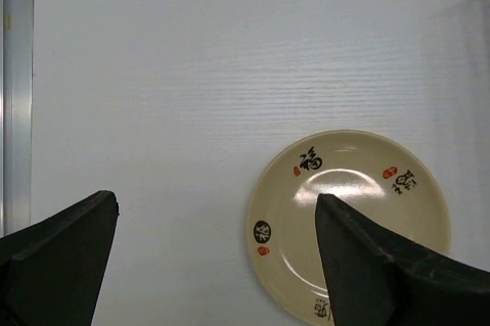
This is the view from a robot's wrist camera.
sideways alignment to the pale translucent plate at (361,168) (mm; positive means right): 110
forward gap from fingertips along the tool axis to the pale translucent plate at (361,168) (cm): 11
